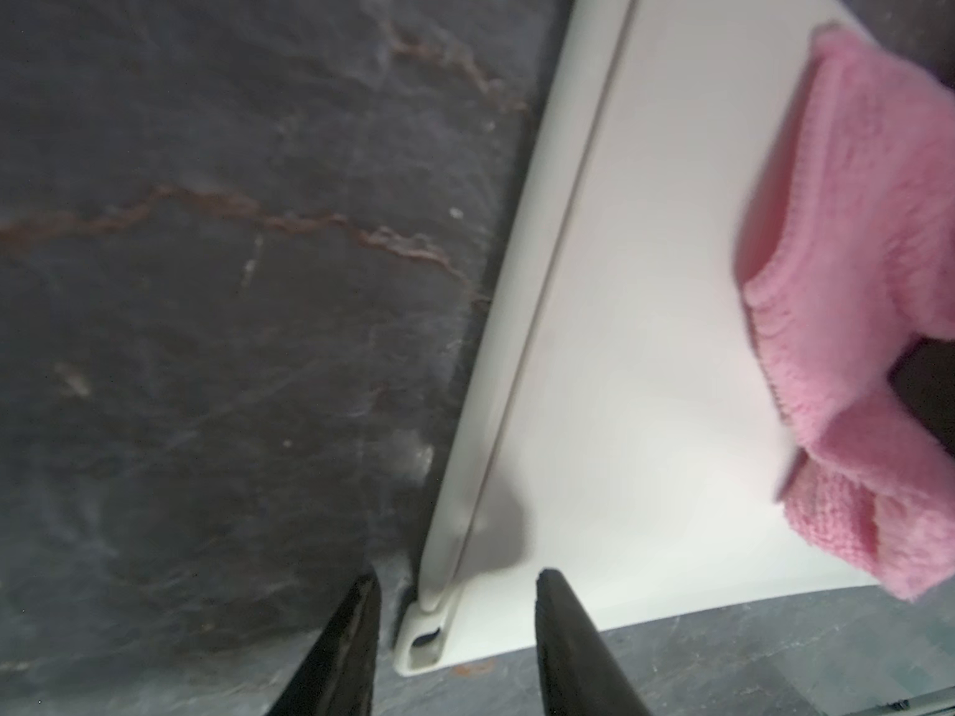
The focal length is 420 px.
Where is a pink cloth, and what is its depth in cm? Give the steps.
Location: (910, 242)
Endpoints: (894, 56), (894, 593)
Apparent span = 593 − 56 = 537 px
True span ≈ 13.0 cm
Depth = focal length × true span / apparent span = 420 × 13.0 / 537 = 10.2 cm
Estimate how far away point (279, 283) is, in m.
0.067
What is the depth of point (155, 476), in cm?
7.0
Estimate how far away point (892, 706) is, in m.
0.316
